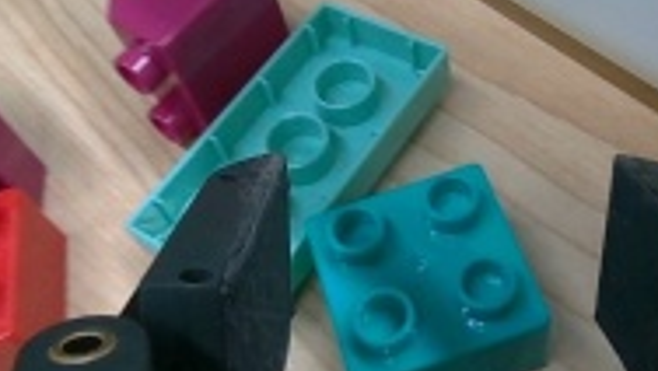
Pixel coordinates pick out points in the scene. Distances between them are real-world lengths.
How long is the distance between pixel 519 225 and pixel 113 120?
0.095 m

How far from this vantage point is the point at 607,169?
0.143 meters

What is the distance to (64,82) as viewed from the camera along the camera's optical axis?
0.188 m

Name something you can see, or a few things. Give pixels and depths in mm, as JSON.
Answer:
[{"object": "light teal plate", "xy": [323, 117], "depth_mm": 153}, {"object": "teal square brick", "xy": [428, 281], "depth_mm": 118}]

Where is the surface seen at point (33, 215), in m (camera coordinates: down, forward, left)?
(0.006, 0.150, 0.056)

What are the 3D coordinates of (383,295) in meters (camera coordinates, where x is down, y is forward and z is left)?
(0.017, 0.114, -0.008)

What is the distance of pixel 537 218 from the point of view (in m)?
0.140

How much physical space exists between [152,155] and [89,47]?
0.042 metres

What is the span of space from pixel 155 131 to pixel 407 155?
0.189ft

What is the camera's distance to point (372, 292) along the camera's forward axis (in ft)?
0.375

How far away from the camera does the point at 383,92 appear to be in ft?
0.508

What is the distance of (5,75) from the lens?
0.194 metres

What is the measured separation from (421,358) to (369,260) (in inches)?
0.71

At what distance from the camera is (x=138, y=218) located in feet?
0.466

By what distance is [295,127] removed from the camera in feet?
0.495

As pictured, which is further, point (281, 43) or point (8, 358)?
point (281, 43)

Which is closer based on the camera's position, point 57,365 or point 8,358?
point 57,365

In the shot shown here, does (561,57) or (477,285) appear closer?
(477,285)
